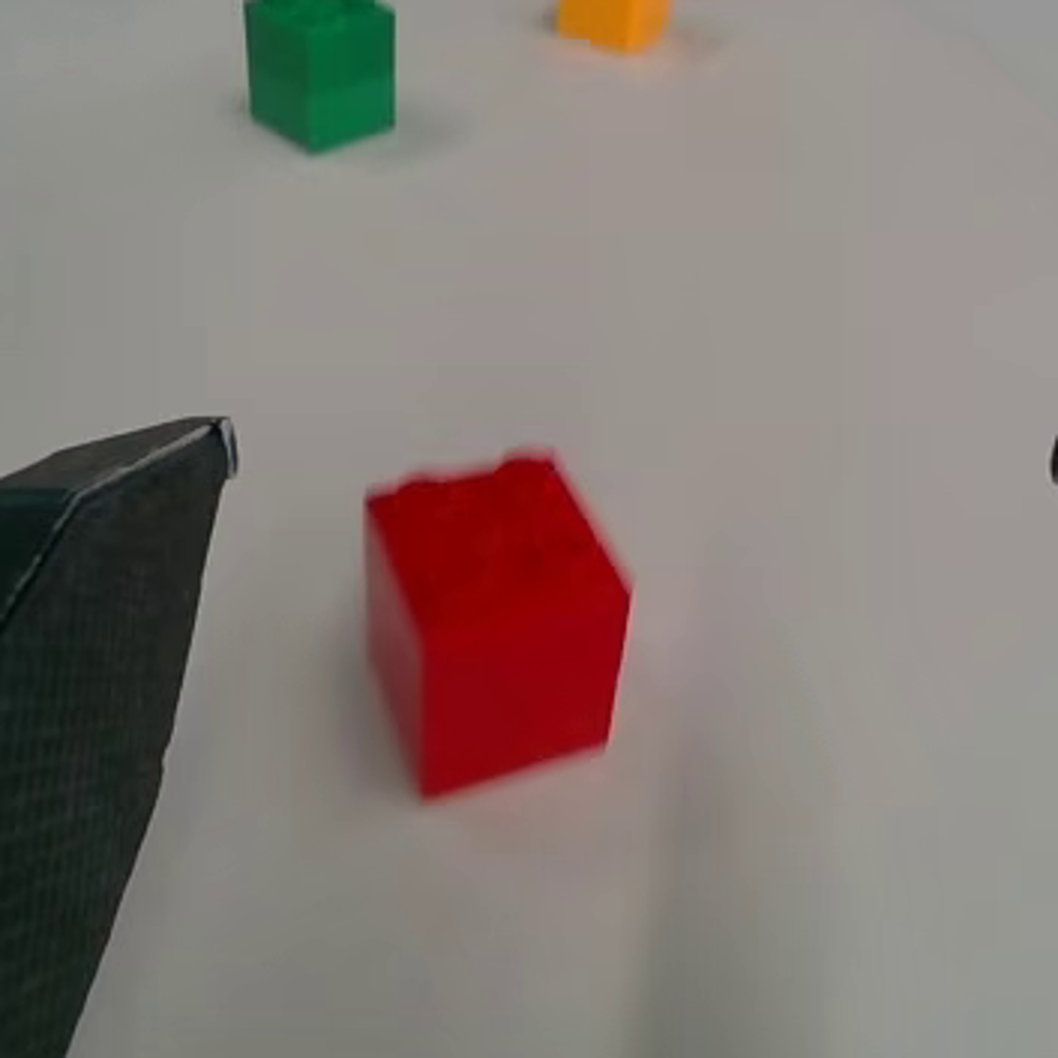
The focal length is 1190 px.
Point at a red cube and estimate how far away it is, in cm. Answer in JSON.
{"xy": [493, 624], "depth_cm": 16.2}
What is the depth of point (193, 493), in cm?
9.3
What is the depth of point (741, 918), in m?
0.165
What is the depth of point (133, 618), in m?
0.080
